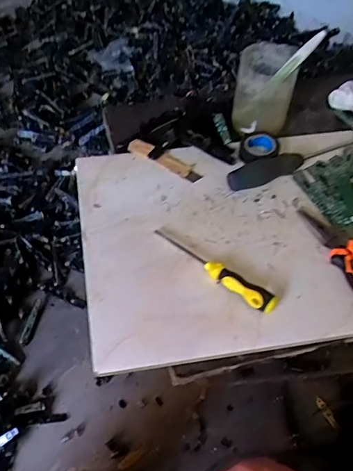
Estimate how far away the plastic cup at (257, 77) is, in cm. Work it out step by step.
Edges: (272, 42), (259, 131)
True size parallel to the image plane ≈ 12.4 cm
Apparent size = √((272 − 259)² + (131 − 42)²) = 90 px
Focal length ≈ 470 px
Depth = focal length × true size ÷ apparent size = 470 × 12.4 ÷ 90 = 64.8 cm
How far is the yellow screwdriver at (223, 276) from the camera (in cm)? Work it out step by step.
Edges: (154, 232), (276, 305)
True size parallel to the image plane ≈ 16.2 cm
Apparent size = √((276 − 154)² + (305 − 232)²) = 142 px
Depth = focal length × true size ÷ apparent size = 470 × 16.2 ÷ 142 = 53.6 cm
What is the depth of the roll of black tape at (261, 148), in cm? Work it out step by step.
Edges: (239, 153), (279, 143)
True size parallel to the image plane ≈ 5.7 cm
Apparent size = √((279 − 239)² + (153 − 143)²) = 41 px
Depth = focal length × true size ÷ apparent size = 470 × 5.7 ÷ 41 = 65.3 cm
